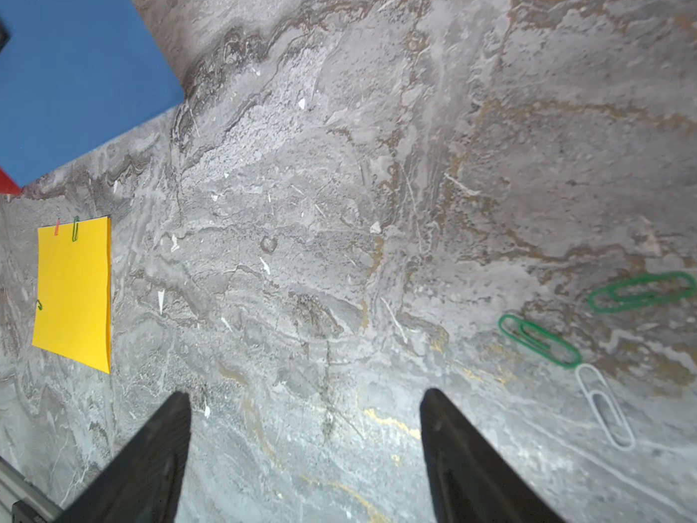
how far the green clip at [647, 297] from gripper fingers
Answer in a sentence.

The gap between the jaw tips and the green clip at [647, 297] is about 12.2 cm.

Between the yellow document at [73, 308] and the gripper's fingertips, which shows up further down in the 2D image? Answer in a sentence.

In the 2D image, the gripper's fingertips appear further down.

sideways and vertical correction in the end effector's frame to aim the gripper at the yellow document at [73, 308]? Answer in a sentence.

The sideways and vertical offset from the gripper's axis to the yellow document at [73, 308] is 28.2 cm to the left and 17.7 cm down.

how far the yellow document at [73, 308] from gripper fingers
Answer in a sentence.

The gap between the jaw tips and the yellow document at [73, 308] is about 41.5 cm.

